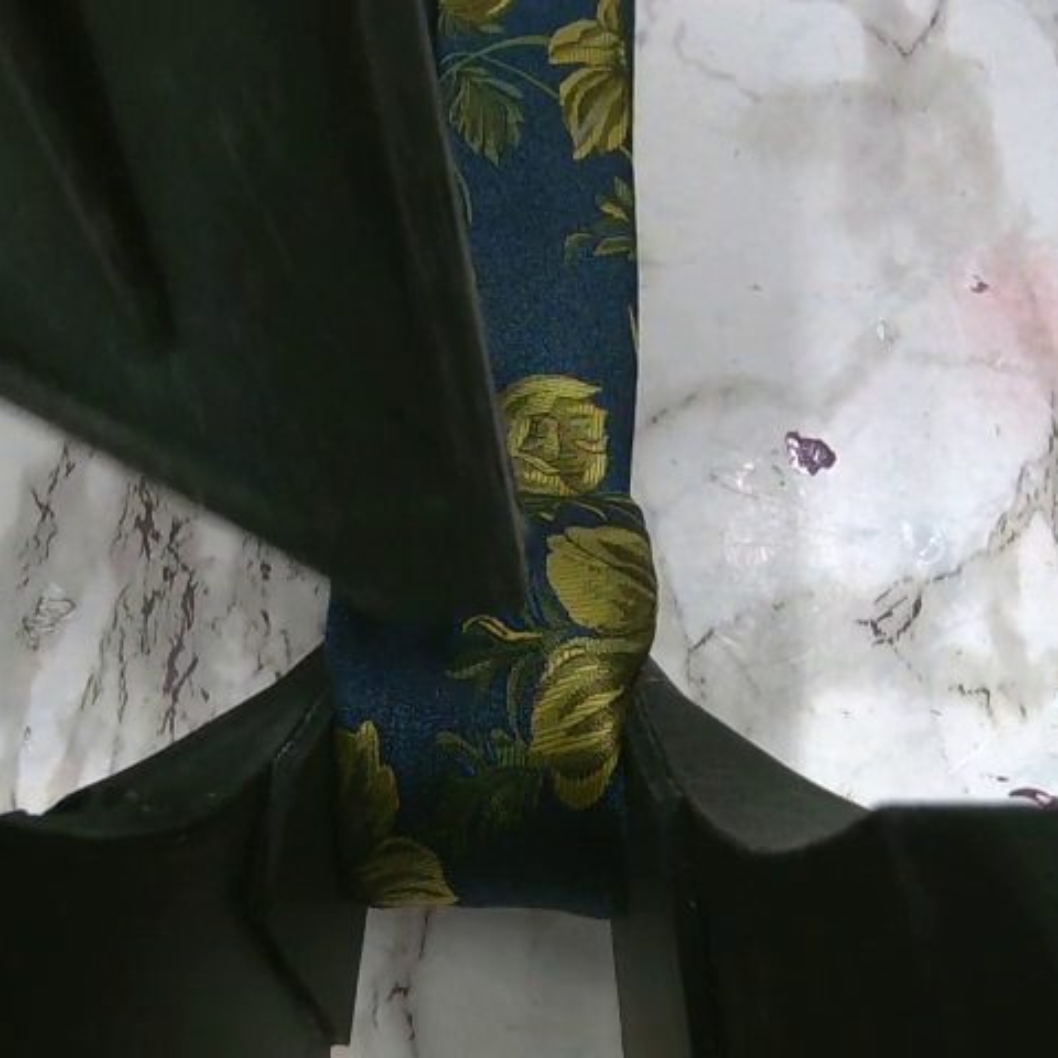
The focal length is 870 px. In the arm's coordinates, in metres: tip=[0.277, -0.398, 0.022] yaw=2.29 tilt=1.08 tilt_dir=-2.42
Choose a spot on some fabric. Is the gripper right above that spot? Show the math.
Fabric: at (483, 721)
Where the gripper would land: (493, 648)
Gap right in the image ≈ 0.001 m
Gap up in the image ≈ -0.013 m
Image right, in the arm's axes = (cos(yaw), sin(yaw)) = (cos(2.29), sin(2.29)) = (-0.659, 0.752)
Image up, in the arm's axes = (-sin(yaw), cos(yaw)) = (-0.752, -0.659)
Move = gap right × image right + gap up × image up = 0.001 × (-0.659, 0.752) + (-0.013) × (-0.752, -0.659) = (0.009, 0.009) m
Goal = tip + move = (0.277, -0.398) + (0.009, 0.009) = (0.286, -0.389) m
Length of the move = √(0.009² + 0.009²) = 0.013 m
Lined up (within 0.02 m)? 0.013 < 0.02, so yes
